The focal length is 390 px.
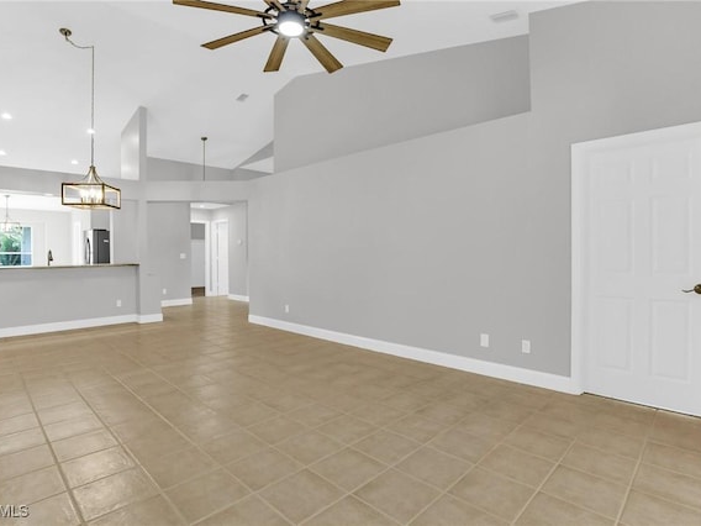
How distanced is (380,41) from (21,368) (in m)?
4.86

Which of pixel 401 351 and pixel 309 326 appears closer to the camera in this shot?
pixel 401 351

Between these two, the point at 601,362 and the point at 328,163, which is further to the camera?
the point at 328,163

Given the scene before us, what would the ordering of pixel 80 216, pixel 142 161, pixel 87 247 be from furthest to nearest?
pixel 80 216
pixel 87 247
pixel 142 161

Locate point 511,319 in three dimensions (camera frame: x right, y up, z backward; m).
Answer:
(1.55, -0.54, -3.80)

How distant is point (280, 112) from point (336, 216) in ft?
8.32

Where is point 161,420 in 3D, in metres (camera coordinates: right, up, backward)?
(-1.41, -1.17, -2.83)

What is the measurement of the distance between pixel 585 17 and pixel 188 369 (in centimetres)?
502

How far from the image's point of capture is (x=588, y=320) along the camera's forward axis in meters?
3.44

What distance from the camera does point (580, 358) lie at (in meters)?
3.42

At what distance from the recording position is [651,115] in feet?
10.1

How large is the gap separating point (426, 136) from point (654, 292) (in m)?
2.67

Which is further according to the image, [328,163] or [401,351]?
[328,163]

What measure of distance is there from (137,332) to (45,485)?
4389 millimetres

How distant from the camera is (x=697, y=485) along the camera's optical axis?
2.10 metres

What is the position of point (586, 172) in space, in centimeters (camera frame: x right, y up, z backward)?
(204, 78, -341)

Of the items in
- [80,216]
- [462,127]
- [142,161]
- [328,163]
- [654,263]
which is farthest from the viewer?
[80,216]

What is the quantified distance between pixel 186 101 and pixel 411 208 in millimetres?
4625

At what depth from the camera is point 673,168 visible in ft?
9.94

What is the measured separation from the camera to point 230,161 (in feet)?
31.0

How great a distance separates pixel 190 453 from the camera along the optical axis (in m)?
2.36

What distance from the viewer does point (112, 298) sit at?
671cm

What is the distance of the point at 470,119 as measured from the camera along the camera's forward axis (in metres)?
4.58
